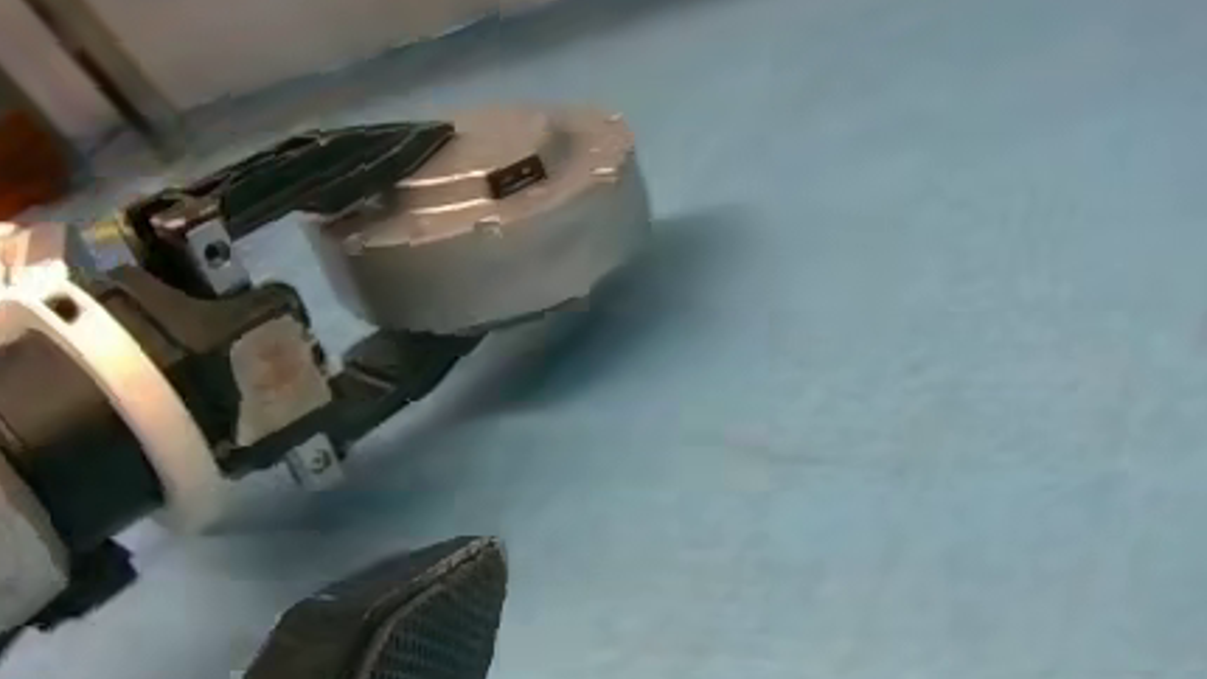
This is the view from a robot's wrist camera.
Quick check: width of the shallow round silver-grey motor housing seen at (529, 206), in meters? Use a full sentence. Measured across, the shallow round silver-grey motor housing seen at (529, 206) comes to 0.056 m.
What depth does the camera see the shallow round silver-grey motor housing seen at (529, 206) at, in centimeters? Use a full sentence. Measured from the camera, the shallow round silver-grey motor housing seen at (529, 206) is 30.1 cm away.
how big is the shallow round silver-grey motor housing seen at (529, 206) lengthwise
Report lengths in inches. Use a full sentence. Taking its longest dimension, the shallow round silver-grey motor housing seen at (529, 206) measures about 3.7 in.
